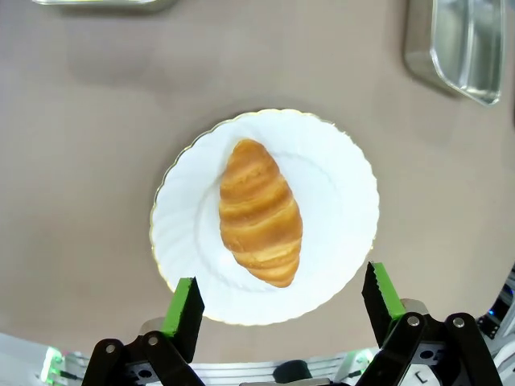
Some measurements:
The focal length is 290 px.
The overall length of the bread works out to 12.0 cm.
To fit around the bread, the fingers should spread 6.6 cm.
